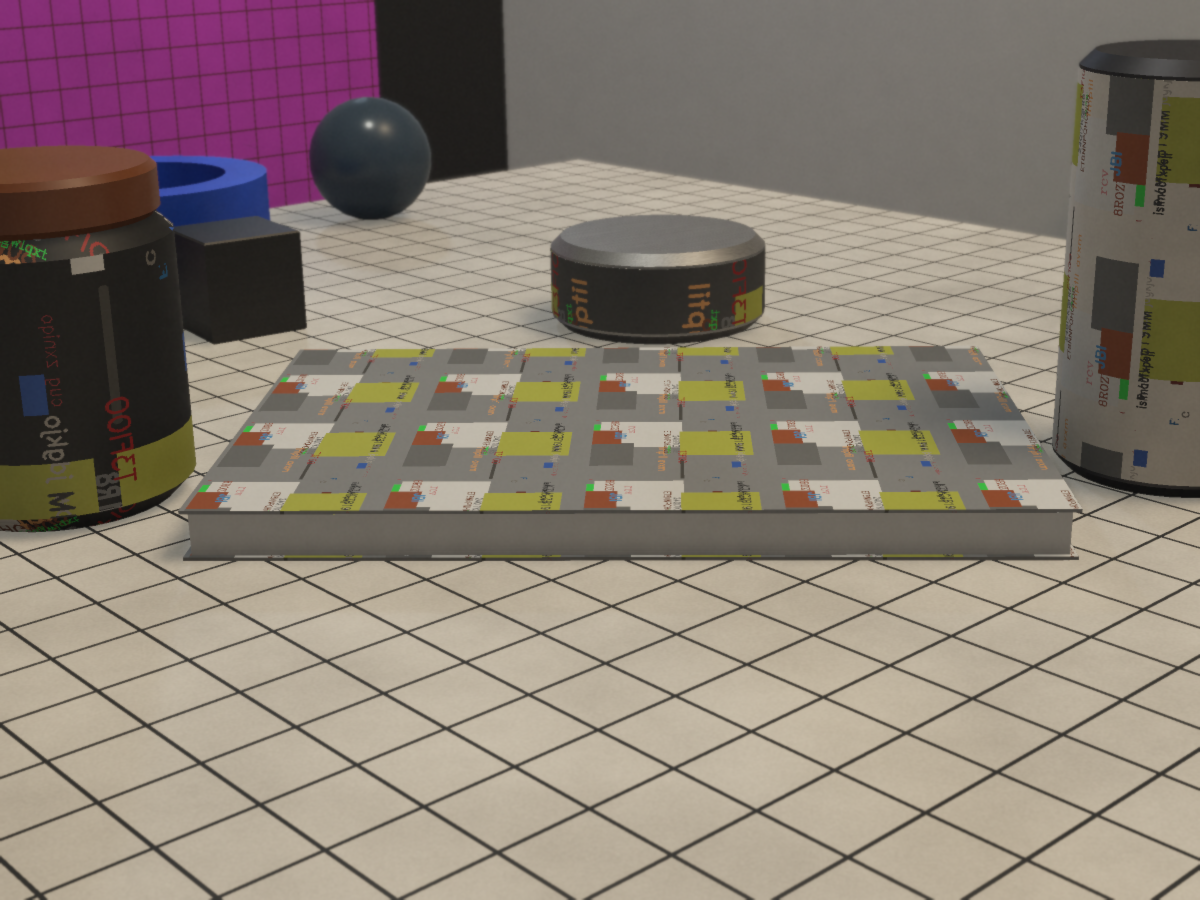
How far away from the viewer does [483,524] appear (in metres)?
0.46

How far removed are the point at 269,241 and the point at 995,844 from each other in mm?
432

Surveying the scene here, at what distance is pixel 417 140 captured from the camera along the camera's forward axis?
34.60 inches

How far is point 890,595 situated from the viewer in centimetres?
43.1

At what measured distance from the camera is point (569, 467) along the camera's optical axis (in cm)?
48.3

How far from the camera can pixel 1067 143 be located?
339.2 centimetres

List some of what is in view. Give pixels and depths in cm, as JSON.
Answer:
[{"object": "ball", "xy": [369, 158], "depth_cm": 86.4}, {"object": "can", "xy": [658, 278], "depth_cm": 64.8}]

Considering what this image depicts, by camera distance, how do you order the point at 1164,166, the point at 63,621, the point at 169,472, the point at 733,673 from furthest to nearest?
the point at 169,472
the point at 1164,166
the point at 63,621
the point at 733,673

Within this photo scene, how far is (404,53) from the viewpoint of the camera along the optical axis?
200.9 cm

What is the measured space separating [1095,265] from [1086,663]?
13.9 centimetres

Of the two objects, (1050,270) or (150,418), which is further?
(1050,270)

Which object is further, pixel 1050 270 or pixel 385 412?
pixel 1050 270

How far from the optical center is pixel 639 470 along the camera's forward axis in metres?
0.48

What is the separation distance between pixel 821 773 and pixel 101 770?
14.6 centimetres

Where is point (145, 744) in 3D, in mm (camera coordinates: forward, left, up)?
(364, 95, -62)

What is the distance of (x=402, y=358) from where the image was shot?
1.948 ft

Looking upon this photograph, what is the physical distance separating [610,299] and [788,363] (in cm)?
9.9

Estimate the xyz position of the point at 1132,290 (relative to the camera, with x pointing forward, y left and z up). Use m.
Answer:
(0.478, -0.147, 0.044)
